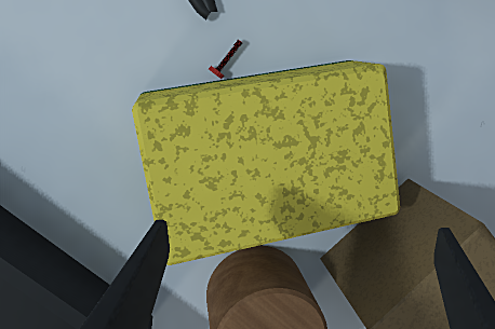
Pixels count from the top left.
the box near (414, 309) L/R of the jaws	Right.
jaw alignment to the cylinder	Left by 1.5 centimeters, down by 6.4 centimeters.
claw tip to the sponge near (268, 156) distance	5.6 centimeters.
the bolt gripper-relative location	Left by 3.5 centimeters, up by 1.9 centimeters, forward by 9.4 centimeters.
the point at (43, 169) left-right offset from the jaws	Left by 10.9 centimeters.
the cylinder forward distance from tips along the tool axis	2.8 centimeters.
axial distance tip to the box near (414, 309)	2.5 centimeters.
